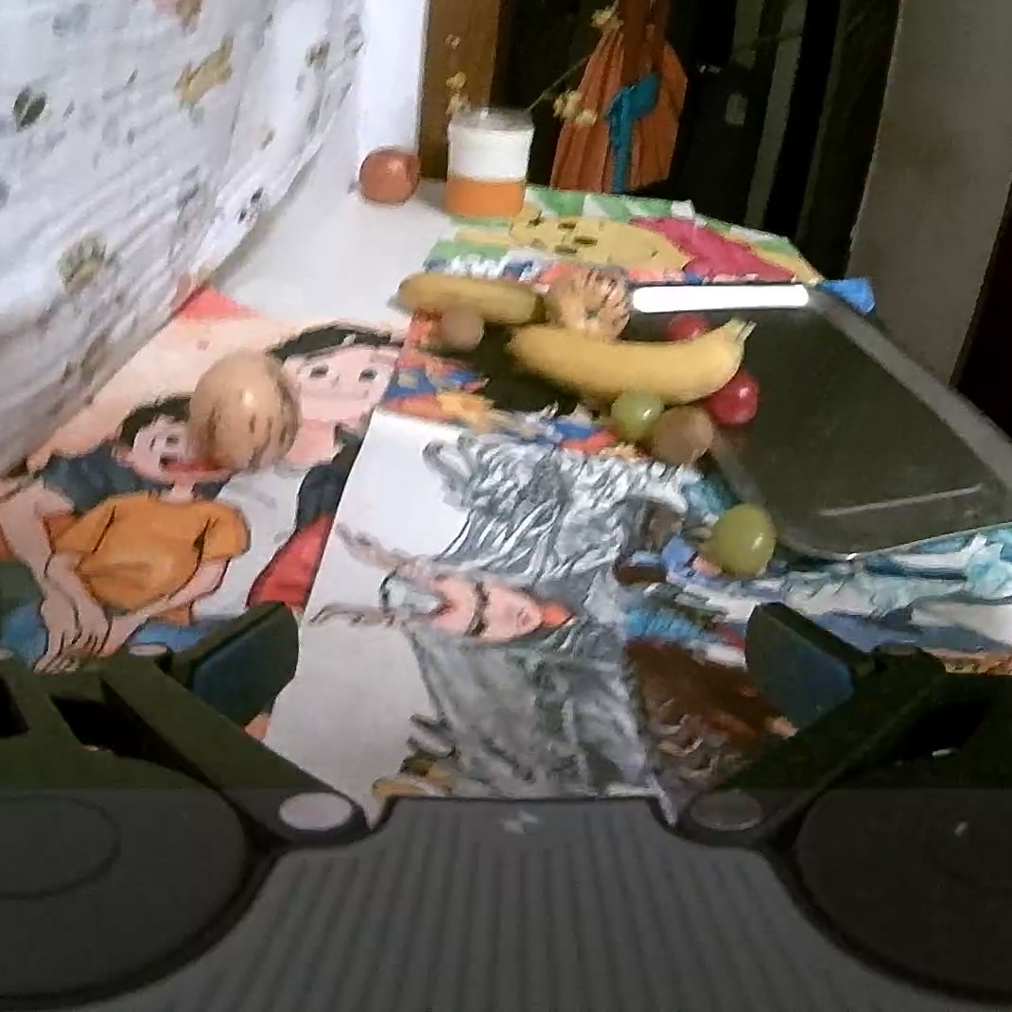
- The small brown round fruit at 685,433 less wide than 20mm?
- no
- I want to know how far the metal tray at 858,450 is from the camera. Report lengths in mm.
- 366mm
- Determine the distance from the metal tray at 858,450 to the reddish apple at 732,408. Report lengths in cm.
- 8.1cm
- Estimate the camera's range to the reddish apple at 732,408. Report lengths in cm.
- 36.7cm
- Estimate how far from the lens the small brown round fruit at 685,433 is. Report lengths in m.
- 0.324m
